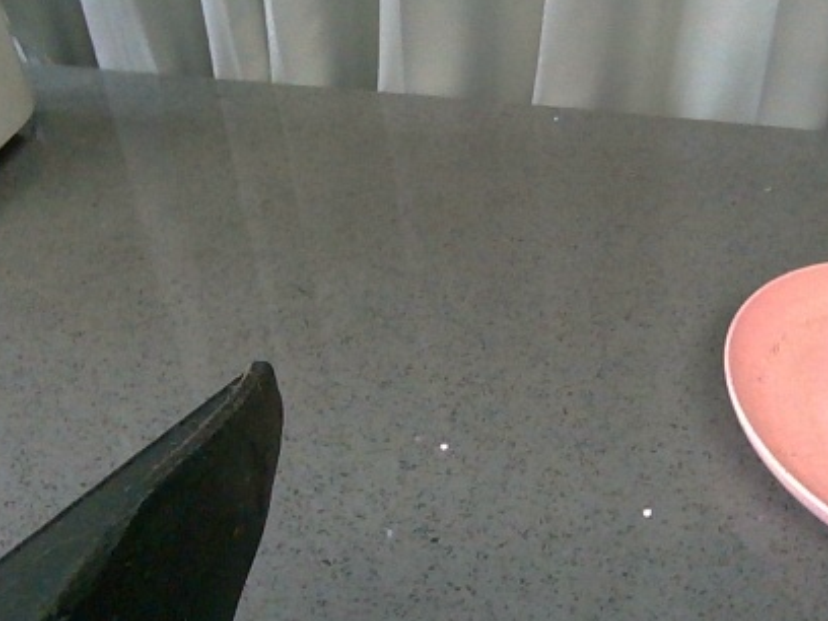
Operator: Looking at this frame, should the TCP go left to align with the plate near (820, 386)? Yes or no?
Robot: no
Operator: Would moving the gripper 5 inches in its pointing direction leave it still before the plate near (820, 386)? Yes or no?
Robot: yes
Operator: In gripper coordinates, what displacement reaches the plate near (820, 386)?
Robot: 6.1 inches right, then 9.0 inches down, then 10.3 inches forward
